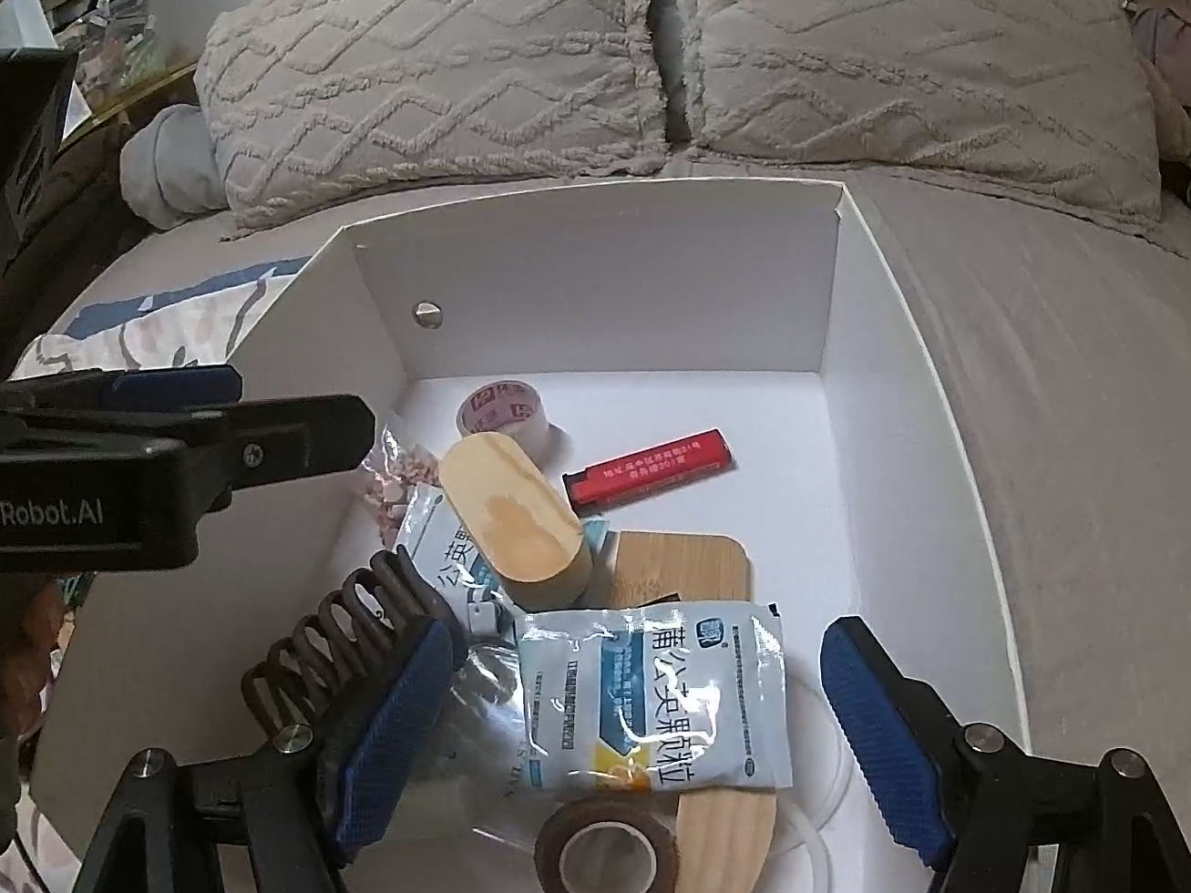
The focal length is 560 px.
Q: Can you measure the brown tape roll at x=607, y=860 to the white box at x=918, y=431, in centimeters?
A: about 15.4 centimeters
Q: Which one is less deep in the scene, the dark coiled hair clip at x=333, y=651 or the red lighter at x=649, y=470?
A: the dark coiled hair clip
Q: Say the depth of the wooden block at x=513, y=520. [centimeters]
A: about 21.2 centimeters
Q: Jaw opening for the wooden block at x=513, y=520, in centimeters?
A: about 3.8 centimeters
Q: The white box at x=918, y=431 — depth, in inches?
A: about 5.8 inches
